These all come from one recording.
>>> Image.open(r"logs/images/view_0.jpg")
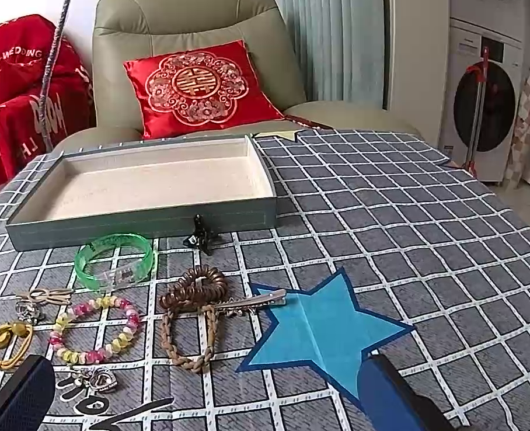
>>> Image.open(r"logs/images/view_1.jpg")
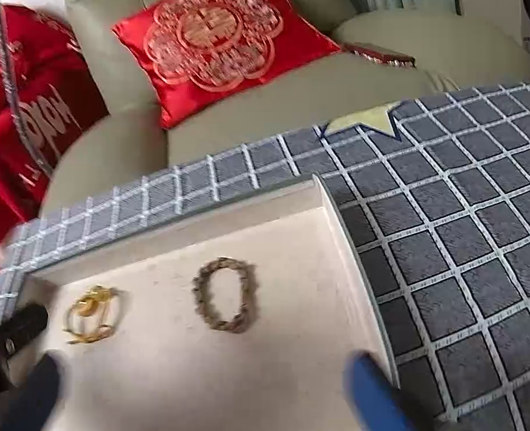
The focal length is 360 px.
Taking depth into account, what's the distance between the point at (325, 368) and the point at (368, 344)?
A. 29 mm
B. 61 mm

A

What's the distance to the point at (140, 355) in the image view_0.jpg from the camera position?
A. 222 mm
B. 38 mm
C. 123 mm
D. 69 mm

A

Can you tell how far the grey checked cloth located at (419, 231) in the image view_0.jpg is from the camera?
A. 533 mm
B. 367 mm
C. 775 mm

B

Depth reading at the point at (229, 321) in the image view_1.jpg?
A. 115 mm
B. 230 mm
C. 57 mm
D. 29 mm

B

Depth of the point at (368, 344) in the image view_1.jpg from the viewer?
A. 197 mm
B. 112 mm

A

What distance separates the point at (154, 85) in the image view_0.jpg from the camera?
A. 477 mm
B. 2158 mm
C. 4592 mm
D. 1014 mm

D

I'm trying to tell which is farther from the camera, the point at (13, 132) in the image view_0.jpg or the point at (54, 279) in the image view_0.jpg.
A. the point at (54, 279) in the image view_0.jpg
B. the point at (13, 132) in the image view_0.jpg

B

